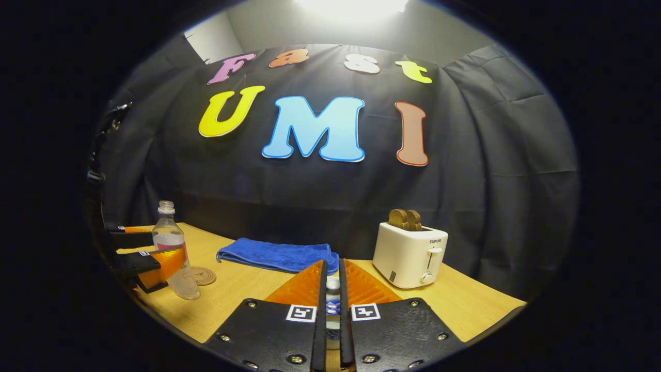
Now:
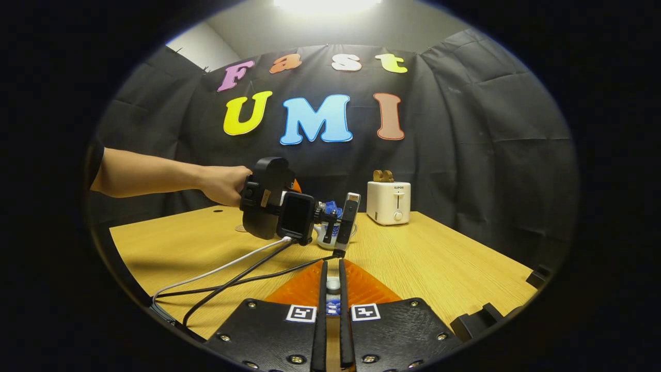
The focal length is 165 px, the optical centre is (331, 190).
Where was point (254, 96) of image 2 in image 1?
[242, 90]
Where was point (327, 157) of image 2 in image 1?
[324, 181]
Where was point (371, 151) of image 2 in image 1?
[386, 179]
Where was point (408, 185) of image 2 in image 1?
[445, 236]
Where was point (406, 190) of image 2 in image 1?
[442, 244]
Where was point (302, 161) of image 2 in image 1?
[289, 184]
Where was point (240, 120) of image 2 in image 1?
[219, 118]
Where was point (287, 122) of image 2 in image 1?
[276, 126]
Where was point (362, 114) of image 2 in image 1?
[379, 126]
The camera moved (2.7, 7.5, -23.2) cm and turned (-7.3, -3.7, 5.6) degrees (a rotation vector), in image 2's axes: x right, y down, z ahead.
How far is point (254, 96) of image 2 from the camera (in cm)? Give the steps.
In image 1: (242, 90)
Lens distortion: too large to triangulate
Estimated depth ~ 73.7 cm
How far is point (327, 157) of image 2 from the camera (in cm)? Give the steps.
In image 1: (324, 181)
Lens distortion: small
Corrected for the turn = (324, 181) rotated by (7.3, 3.7, -5.6) degrees = (333, 160)
Disparity in x = 333 - 327 = 6 px, too small to triangulate
Estimated depth ~ 75.6 cm
